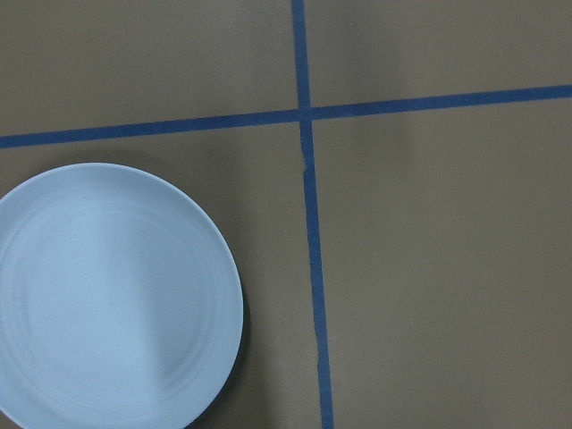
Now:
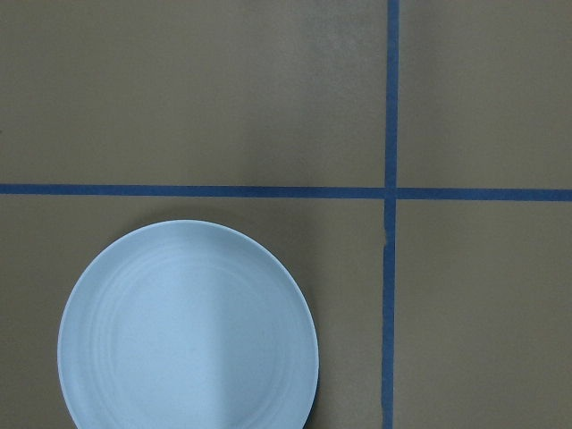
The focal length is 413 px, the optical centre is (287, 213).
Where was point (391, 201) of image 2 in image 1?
[306, 123]
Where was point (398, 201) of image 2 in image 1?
[313, 122]
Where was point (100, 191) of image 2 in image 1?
out of view
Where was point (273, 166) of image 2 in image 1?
[177, 97]
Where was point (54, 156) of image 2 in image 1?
out of view
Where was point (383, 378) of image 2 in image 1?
[315, 307]
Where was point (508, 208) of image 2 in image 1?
[426, 119]
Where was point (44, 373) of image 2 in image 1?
out of view
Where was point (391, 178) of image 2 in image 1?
[305, 98]
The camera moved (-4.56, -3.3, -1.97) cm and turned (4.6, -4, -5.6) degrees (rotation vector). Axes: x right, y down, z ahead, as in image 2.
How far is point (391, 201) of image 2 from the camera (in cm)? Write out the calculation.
Same point in image 1: (306, 123)
Lens distortion: small
Corrected for the turn = (306, 123) rotated by (-4.6, 4, 5.6) degrees = (342, 160)
Parallax in x = 342 − 391 = -49 px
Pixels from centre = 342 − 287 = 55 px
Depth = (focal length × move right − pixels from centre × move ahead) / parallax = (413 × (-4.56) − 55 × (-1.97)) / (-49) = (-1883.28 − (-108.35)) / (-49) = -1774.93 / (-49) = 36.2 cm
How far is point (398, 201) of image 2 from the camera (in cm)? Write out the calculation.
Same point in image 1: (313, 122)
Lens distortion: small
Corrected for the turn = (313, 122) rotated by (-4.6, 4, 5.6) degrees = (349, 160)
Parallax in x = 349 − 398 = -49 px
Pixels from centre = 349 − 287 = 62 px
Depth = (focal length × move right − pixels from centre × move ahead) / parallax = (413 × (-4.56) − 62 × (-1.97)) / (-49) = (-1883.28 − (-122.14)) / (-49) = -1761.14 / (-49) = 35.9 cm
